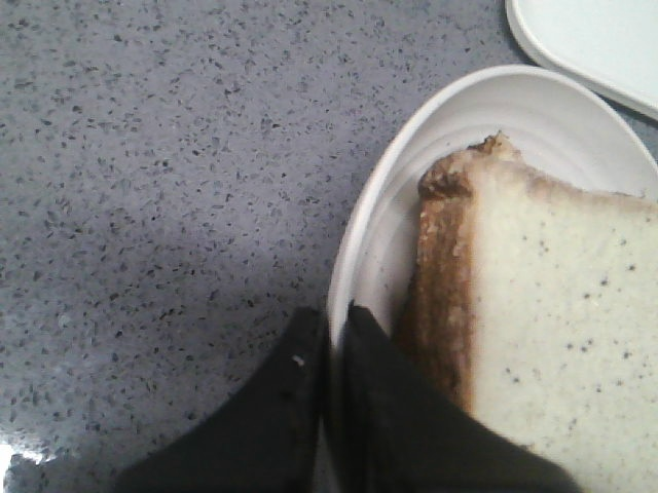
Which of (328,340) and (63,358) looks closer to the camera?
(328,340)

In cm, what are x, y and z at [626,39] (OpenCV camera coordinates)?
(17.0, -10.6, 29.2)

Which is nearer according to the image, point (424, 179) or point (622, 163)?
point (424, 179)

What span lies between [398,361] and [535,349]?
5.7 centimetres

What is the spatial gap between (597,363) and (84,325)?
154mm

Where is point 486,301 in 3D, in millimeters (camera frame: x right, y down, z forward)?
(40, 20, 129)

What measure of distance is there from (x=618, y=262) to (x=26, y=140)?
0.193 m

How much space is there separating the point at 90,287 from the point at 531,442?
0.138 m

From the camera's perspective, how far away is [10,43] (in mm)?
180

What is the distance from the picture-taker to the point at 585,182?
0.216 m

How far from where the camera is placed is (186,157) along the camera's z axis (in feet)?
0.615

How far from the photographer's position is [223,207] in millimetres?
186

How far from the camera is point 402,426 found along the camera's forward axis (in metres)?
0.071

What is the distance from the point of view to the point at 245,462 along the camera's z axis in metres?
0.061

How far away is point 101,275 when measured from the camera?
16.6cm

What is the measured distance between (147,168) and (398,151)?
0.097 metres

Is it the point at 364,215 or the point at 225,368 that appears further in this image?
the point at 225,368

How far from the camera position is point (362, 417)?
0.283ft

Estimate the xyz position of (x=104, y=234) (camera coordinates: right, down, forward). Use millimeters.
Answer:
(-76, 4, 170)

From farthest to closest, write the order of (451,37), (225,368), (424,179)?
(451,37)
(225,368)
(424,179)

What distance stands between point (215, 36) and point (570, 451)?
190 mm

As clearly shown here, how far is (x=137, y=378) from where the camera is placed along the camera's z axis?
6.34 inches

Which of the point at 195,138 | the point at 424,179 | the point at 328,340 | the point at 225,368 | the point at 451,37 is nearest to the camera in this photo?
the point at 328,340
